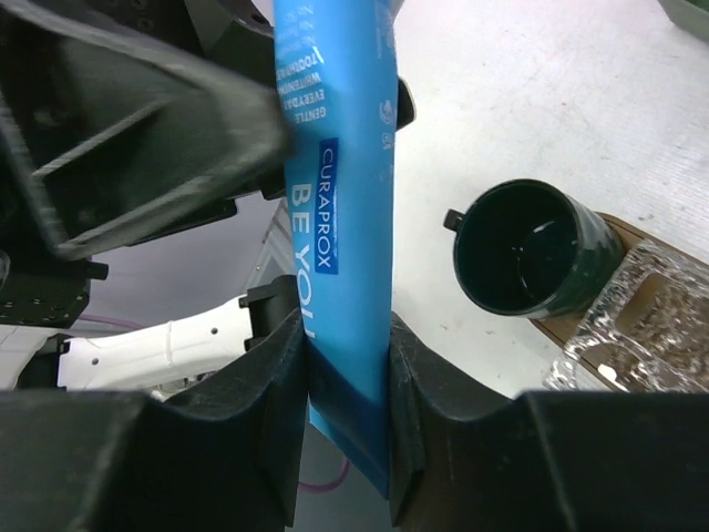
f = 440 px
In this picture, how far from the camera is the point at (185,153)? 10.1 centimeters
Need to know the nearer one: the point at (357,348) or the point at (501,119). the point at (357,348)
Please report the distance between the lens and the point at (612,224). 31.3 centimeters
depth from camera for the point at (343,261) 10.3 centimeters
how far away is the point at (299,247) from the camera in this shot 11.0 centimeters
Please determine how far apart the point at (501,119) and the point at (185,153) are. 39.4 centimeters
I need to know if the point at (183,257) is closer than 40 centimeters to the camera. Reply YES or NO. NO
